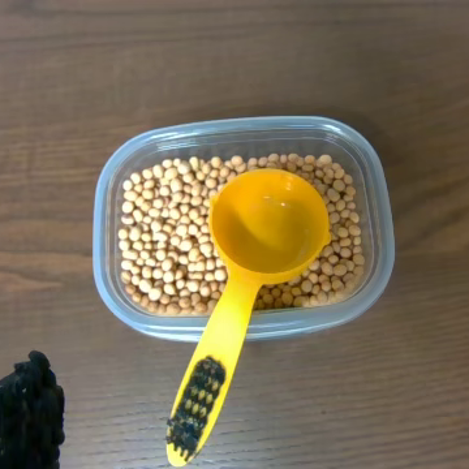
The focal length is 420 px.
[INFO] left/right shift for the yellow scoop: right 0.7cm
[INFO] TCP vertical move in camera frame for the bowl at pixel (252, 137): up
